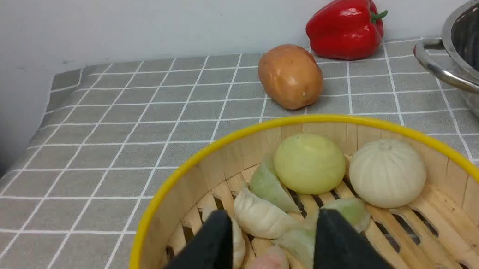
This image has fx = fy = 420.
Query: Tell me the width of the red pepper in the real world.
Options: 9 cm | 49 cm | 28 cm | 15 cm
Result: 9 cm
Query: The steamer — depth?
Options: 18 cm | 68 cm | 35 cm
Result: 35 cm
